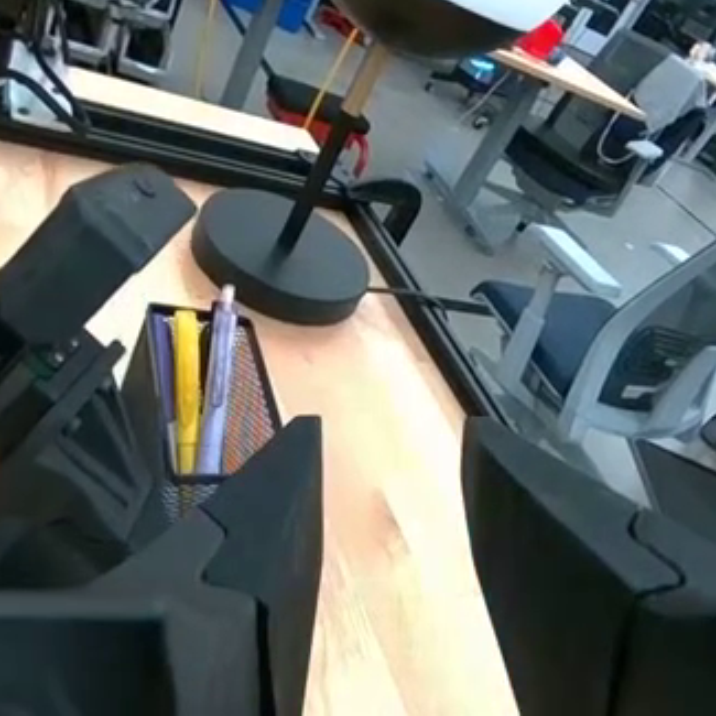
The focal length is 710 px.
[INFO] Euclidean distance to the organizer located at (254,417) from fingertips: 0.215 m
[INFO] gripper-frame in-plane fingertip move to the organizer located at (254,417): left: 0.040 m and down: 0.097 m
